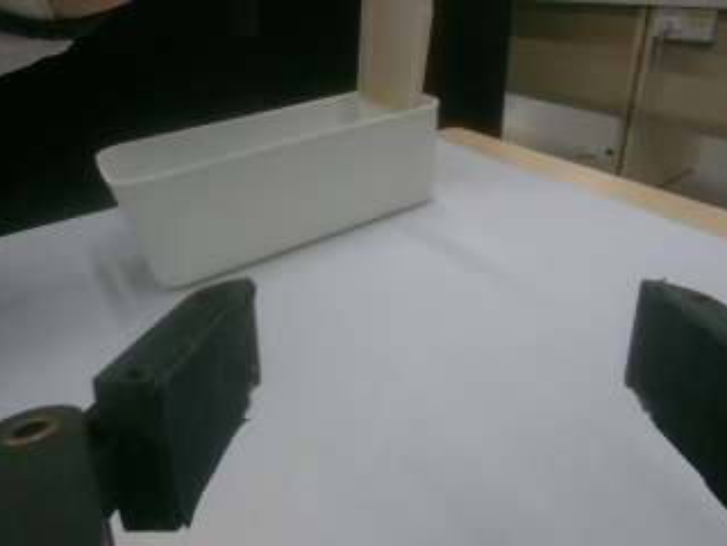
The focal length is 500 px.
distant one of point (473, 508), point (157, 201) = point (157, 201)
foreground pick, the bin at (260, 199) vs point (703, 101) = the bin at (260, 199)
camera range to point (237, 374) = 8.8 centimetres
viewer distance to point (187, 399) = 7.1 centimetres
